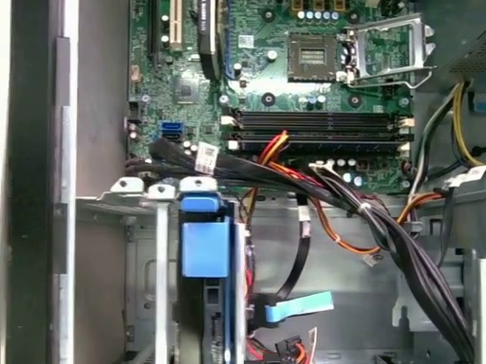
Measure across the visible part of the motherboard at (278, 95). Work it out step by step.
Physical size ~ 24.3 cm
Edge pixels: (129, 95), (410, 95)
Size in pixels = 410 - 129 = 281 px
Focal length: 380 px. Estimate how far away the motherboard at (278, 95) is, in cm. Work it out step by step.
Distance = focal length * physical size / size in pixels = 380 * 24.3 / 281 = 32.9 cm
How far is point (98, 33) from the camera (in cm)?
25.8
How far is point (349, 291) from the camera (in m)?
0.339
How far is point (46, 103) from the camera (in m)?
0.164
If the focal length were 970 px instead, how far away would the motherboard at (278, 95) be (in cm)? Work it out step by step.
Distance = focal length * physical size / size in pixels = 970 * 24.3 / 281 = 83.9 cm
